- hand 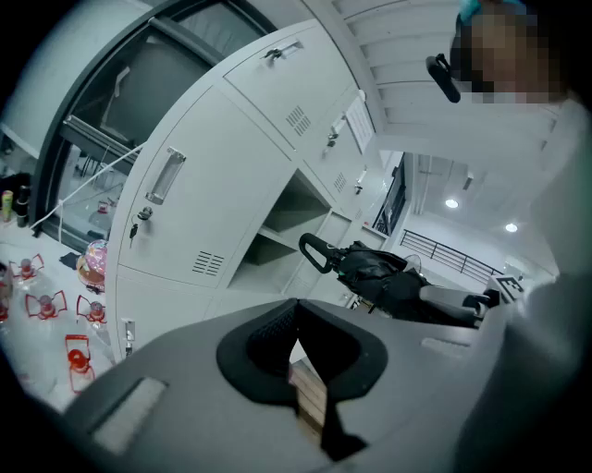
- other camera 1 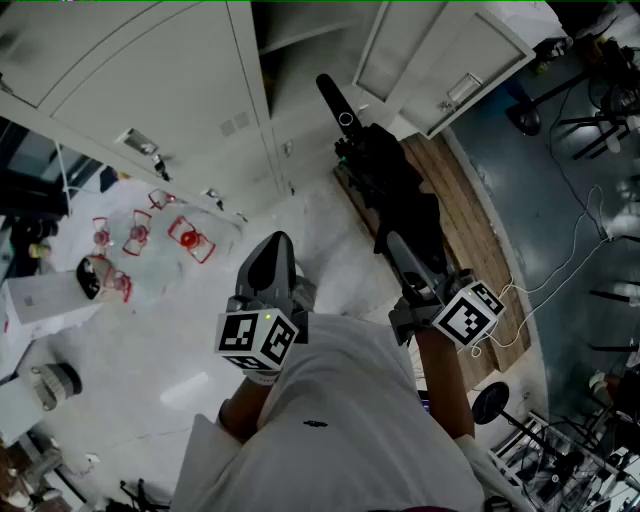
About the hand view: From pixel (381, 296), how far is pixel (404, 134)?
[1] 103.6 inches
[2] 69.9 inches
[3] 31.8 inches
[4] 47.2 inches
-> [2] 69.9 inches
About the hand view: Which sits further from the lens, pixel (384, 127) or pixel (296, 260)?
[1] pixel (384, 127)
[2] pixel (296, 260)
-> [1] pixel (384, 127)
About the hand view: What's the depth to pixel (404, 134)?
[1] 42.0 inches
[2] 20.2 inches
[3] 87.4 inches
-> [1] 42.0 inches
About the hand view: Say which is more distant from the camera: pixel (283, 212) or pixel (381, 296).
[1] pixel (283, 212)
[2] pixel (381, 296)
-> [1] pixel (283, 212)
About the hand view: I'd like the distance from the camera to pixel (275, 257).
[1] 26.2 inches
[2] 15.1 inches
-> [1] 26.2 inches
